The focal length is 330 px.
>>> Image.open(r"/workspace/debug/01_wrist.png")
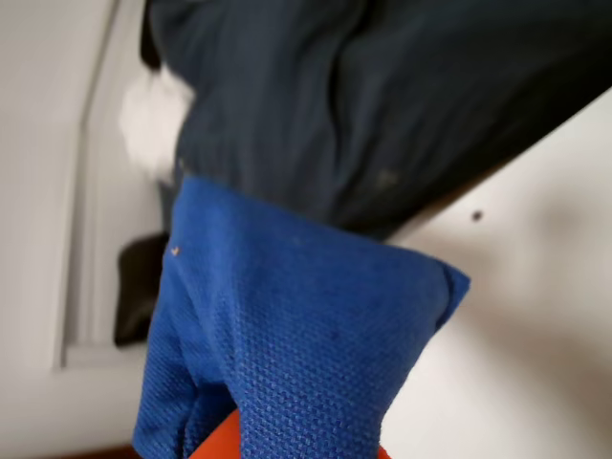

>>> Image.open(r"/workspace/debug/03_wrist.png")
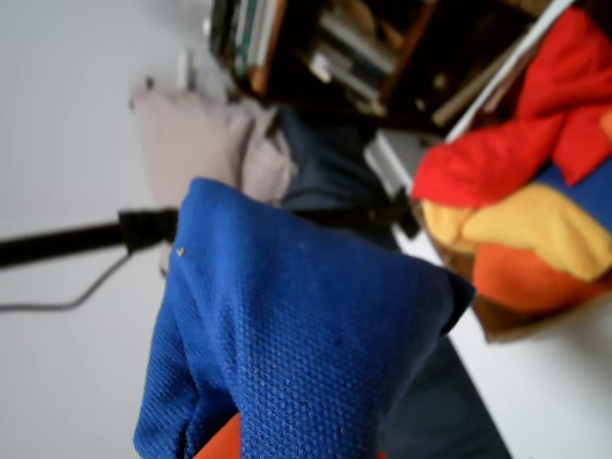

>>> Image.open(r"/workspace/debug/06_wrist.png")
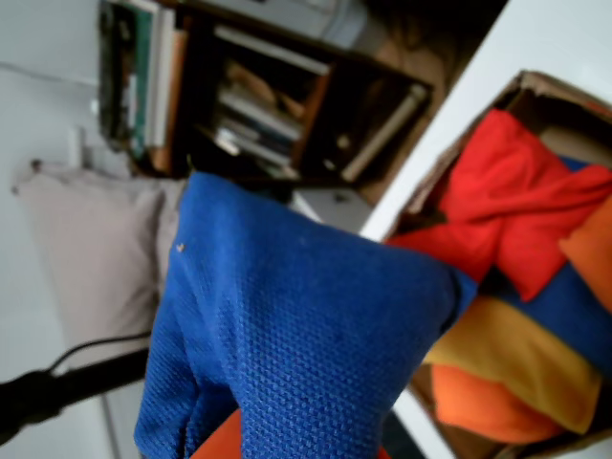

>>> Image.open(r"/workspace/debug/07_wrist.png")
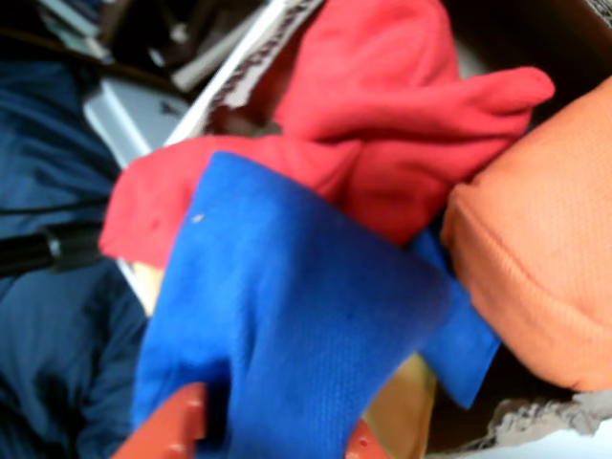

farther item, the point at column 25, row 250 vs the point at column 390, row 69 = point at column 25, row 250
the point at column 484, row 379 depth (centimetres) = 12.3
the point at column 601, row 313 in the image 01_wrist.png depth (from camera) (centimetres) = 20.0
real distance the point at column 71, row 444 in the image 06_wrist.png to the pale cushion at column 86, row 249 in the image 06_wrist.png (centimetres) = 64.2
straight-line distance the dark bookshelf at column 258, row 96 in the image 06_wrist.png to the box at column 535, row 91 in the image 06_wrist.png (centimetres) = 73.1
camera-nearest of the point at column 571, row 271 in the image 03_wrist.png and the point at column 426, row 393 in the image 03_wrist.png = point at column 571, row 271 in the image 03_wrist.png
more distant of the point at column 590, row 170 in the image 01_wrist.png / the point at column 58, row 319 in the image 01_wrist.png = point at column 58, row 319 in the image 01_wrist.png
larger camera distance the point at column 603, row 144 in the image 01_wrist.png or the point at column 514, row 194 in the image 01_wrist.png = point at column 514, row 194 in the image 01_wrist.png
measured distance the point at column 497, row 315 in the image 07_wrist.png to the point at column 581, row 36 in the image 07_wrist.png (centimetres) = 8.2
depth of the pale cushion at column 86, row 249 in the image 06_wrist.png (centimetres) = 111.9
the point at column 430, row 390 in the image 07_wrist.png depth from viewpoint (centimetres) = 12.0
